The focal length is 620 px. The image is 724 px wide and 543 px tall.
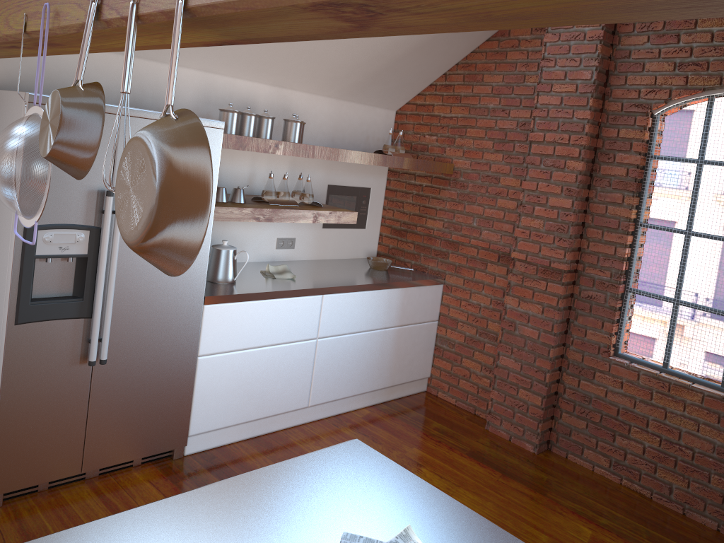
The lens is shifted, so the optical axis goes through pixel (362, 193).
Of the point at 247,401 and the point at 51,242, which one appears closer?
the point at 51,242

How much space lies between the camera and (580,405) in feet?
12.5

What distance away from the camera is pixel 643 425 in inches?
139

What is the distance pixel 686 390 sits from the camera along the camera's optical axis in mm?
3386

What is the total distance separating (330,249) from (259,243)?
0.66 metres

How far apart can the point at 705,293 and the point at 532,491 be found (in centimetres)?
407

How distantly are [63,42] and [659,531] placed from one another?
348 centimetres

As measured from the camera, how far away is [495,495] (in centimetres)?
330

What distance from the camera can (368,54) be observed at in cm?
416

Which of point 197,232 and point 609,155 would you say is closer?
point 197,232

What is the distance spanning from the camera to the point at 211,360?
3.29 metres

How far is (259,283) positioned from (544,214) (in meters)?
1.80

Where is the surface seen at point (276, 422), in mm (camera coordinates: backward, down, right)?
(-3682, 1357, -508)

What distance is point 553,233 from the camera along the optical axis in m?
3.85

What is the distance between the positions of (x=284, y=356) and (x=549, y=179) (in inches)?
76.5

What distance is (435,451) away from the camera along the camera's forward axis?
3712 millimetres

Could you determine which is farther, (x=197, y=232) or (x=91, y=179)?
(x=91, y=179)

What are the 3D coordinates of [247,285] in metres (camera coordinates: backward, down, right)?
(-3.57, 0.53, -0.66)

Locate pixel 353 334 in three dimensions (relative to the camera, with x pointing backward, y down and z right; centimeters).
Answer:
(-401, 91, -5)

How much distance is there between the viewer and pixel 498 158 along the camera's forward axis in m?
4.31

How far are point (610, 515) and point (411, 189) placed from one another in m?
2.52

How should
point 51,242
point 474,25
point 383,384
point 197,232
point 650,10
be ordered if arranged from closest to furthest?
point 650,10 → point 474,25 → point 197,232 → point 51,242 → point 383,384

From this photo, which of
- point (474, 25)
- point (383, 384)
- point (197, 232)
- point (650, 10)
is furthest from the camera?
point (383, 384)
